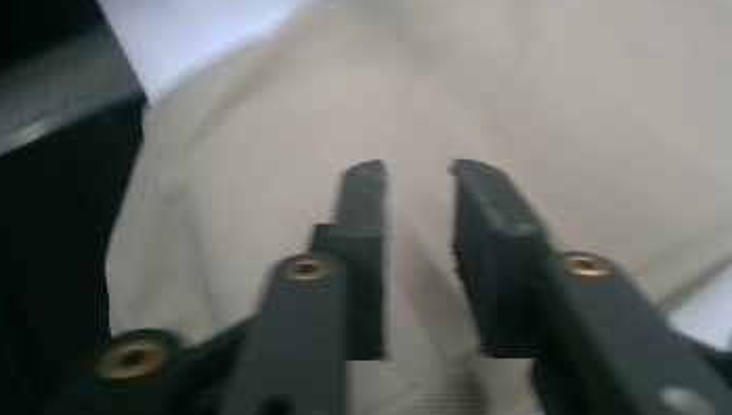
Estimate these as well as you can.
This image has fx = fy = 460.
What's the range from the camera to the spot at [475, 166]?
10.1 cm.

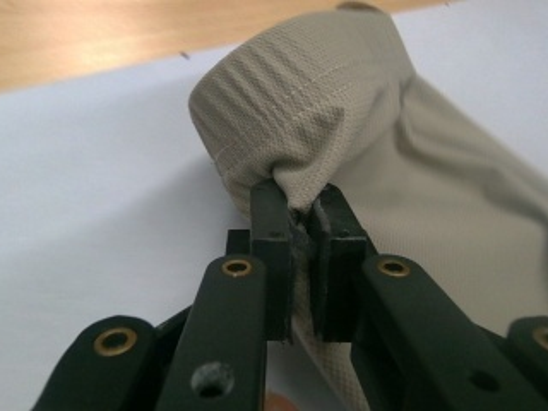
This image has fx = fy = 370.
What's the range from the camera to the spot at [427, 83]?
21.5 cm.

